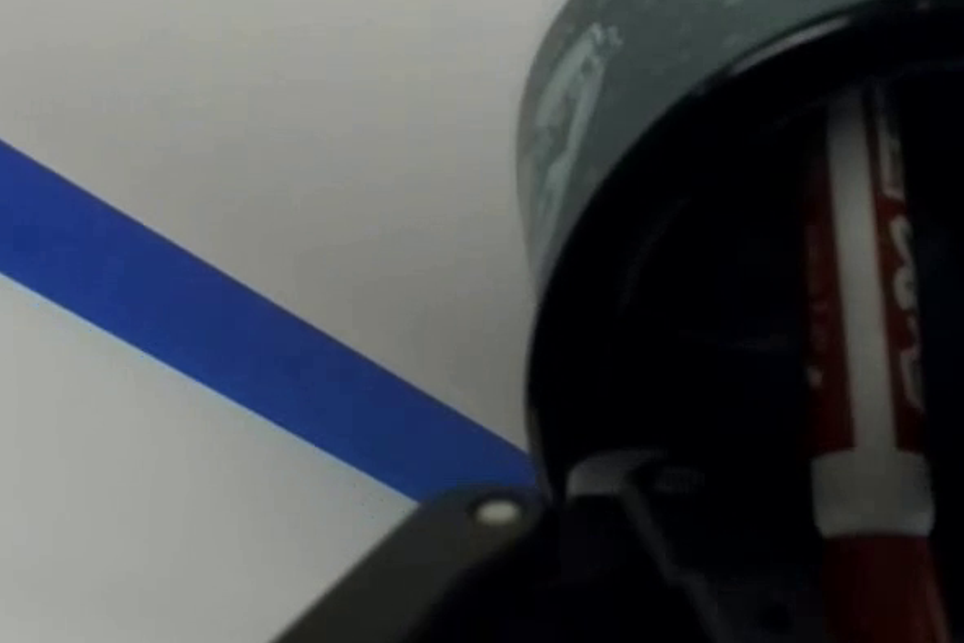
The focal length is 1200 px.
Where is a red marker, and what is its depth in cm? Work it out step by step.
Location: (871, 325)
Opposite edges: (818, 398), (920, 388)
Size in the image = sqrt((920 - 818)^2 + (398 - 388)^2) = 102 px
Physical size ≈ 1.4 cm
Depth = focal length * physical size / size in the image = 1200 * 1.4 / 102 = 16.5 cm
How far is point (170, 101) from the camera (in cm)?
21.6
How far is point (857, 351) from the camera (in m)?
0.17
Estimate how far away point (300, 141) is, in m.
0.22
